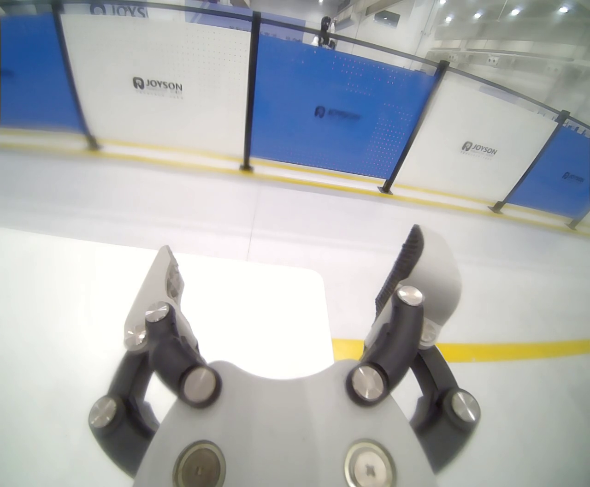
depth at the grey floor at pixel (137, 183) (metres): 1.66
less depth (point (512, 238) vs point (294, 213)): point (294, 213)
far object point (373, 28) vs point (446, 351): point (373, 28)
point (504, 394) distance to camera (metres): 0.97
sensor-to-point (258, 196) distance (metres): 1.78
point (280, 134) depth (metres): 1.95
3D distance between the grey floor at pixel (137, 183) and point (512, 238) (metres): 3.33
